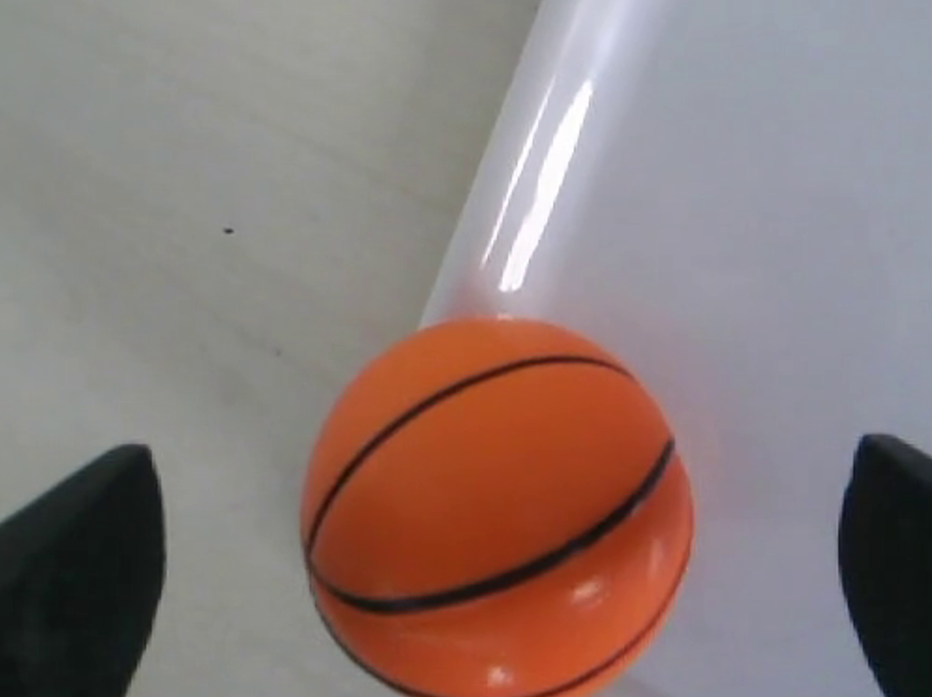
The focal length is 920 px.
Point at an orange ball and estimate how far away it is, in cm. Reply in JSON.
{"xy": [494, 510], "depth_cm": 11.6}
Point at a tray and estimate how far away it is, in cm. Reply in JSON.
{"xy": [884, 132], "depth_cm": 15.4}
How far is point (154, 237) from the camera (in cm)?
19.4
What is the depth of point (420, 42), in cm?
17.6
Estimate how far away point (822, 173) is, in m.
0.156
